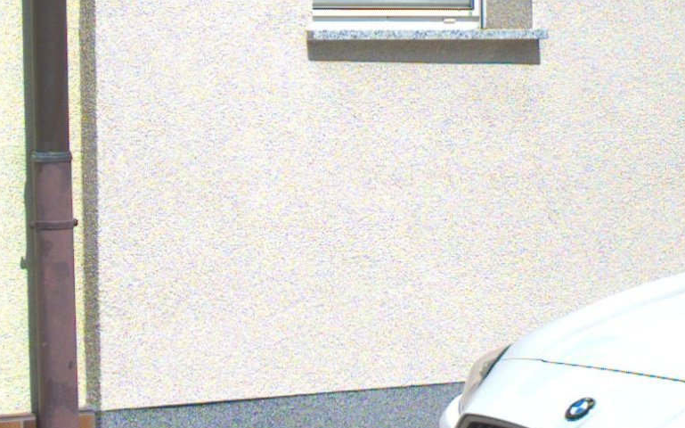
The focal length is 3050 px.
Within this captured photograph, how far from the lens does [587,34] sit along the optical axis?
31.3 feet

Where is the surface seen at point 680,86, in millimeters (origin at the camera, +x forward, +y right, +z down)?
(9744, 1072, -401)

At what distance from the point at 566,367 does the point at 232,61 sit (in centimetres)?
149

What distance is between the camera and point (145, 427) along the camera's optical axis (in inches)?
339

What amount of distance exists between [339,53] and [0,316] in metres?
1.30

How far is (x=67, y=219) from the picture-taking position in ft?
27.7

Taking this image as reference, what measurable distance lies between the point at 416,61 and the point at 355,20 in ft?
1.08

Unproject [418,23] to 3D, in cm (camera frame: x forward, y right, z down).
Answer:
(948, 23, -59)

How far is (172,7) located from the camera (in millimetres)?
8654

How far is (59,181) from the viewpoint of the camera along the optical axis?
8406 mm

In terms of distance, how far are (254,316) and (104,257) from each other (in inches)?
20.5

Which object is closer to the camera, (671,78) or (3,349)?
(3,349)

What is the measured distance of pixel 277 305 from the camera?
8.90 m

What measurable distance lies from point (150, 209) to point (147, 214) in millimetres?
37

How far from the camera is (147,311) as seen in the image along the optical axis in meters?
8.59

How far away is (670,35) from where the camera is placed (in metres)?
9.76

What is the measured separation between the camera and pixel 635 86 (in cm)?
965

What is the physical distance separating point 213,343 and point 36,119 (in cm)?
84

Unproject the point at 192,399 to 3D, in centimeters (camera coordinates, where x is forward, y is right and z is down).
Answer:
(874, -43, 53)

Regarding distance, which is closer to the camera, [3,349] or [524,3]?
[3,349]
